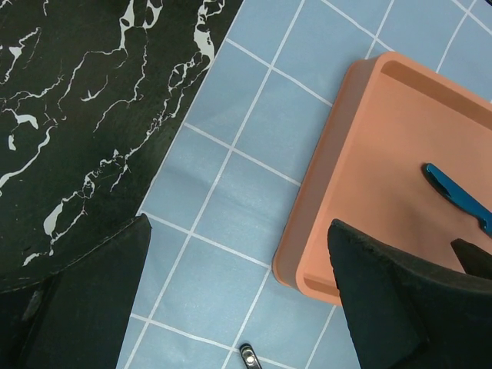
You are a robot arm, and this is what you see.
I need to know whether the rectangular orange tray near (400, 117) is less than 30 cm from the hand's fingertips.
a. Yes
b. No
a
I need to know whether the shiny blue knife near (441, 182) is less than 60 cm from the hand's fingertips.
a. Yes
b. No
a
